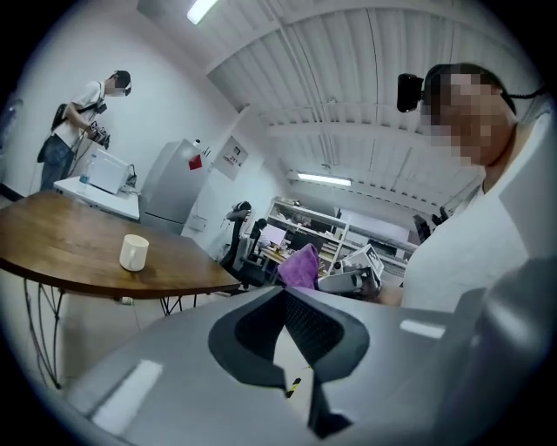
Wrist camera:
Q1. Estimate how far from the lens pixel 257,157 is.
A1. 105.7 inches.

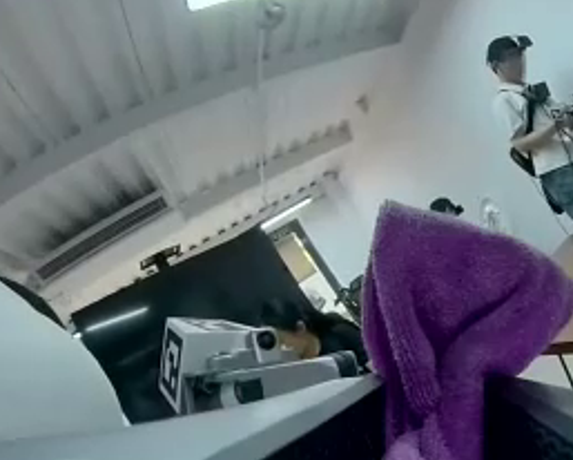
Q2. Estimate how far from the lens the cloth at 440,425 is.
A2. 3.2 inches.

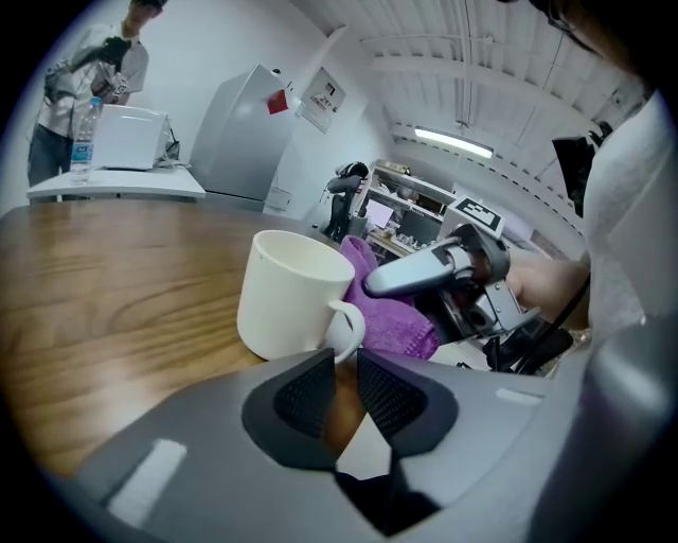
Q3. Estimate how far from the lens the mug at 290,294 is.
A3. 3.8 inches.

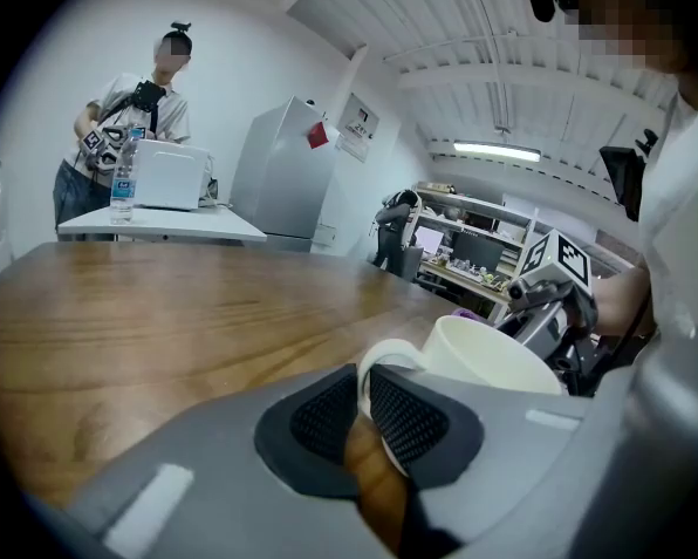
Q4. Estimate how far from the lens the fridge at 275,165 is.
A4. 37.0 inches.

